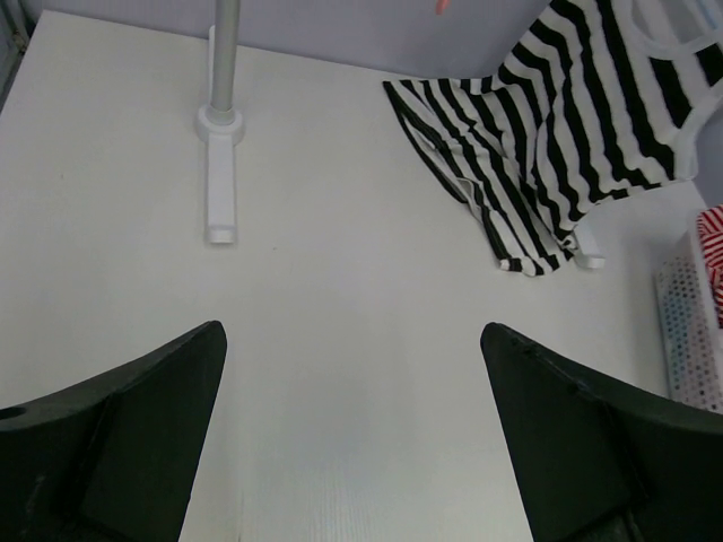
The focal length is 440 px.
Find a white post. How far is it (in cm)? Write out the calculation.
Pixel: (219, 123)
Edges: (197, 121), (242, 121)
Span in the image = 242 - 197 = 45 px
Physical span ≈ 5.5 cm
Depth = focal length × physical span / span in the image = 440 × 5.5 / 45 = 53.8 cm
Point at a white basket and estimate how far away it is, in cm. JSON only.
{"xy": [689, 321], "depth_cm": 54.3}
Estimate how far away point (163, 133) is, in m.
0.555
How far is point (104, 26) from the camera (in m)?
0.616
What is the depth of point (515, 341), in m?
0.122
